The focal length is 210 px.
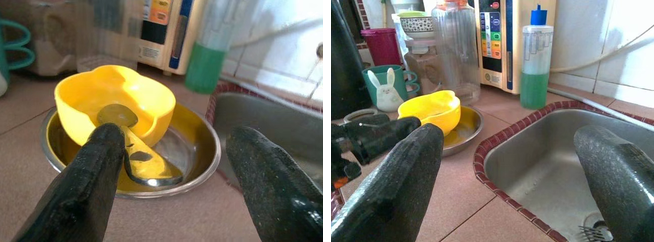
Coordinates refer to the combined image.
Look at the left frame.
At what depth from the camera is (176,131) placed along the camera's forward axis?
0.803 ft

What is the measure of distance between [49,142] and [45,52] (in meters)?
0.17

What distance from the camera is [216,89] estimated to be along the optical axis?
413 millimetres

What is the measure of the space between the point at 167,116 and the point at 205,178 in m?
0.06

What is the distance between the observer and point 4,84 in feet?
0.74

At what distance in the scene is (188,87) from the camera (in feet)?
1.23

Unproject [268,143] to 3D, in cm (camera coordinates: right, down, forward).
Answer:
(4.1, 0.9, 7.9)

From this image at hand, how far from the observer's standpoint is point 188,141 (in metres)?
0.23

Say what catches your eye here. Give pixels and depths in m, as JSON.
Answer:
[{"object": "metal spoon", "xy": [134, 151], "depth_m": 0.138}, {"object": "yellow bowl", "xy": [113, 100], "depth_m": 0.230}]

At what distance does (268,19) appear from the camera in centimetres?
44.4

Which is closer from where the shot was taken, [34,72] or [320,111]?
[34,72]

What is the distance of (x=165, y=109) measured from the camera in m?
0.20

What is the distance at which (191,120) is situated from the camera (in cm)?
24.0

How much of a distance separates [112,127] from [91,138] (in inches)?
0.49

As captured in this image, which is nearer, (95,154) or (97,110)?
(95,154)

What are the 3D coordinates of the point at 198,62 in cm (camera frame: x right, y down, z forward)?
(6.2, -10.2, 34.8)

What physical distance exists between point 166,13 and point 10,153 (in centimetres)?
29.3

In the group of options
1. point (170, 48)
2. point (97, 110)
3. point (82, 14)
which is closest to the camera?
point (97, 110)
